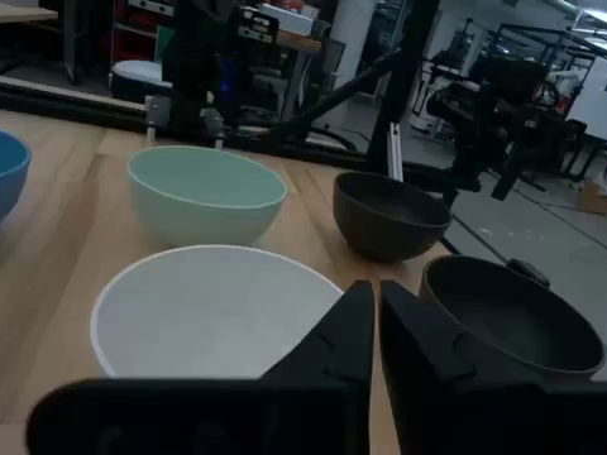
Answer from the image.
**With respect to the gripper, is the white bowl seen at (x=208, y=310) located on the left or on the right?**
Left

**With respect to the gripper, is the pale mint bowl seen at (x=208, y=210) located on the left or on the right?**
Left

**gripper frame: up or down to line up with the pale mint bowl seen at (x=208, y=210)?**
Down

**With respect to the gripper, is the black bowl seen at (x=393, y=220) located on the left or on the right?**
Right

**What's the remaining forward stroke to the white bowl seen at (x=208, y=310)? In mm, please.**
Roughly 158 millimeters

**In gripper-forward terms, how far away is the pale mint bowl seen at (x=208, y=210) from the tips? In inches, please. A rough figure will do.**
Roughly 9 inches

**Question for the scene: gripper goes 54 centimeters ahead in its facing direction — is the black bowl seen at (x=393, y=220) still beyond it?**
No

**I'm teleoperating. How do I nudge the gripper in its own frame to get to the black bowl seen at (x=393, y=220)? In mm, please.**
Right: 42 millimeters, down: 84 millimeters, forward: 322 millimeters

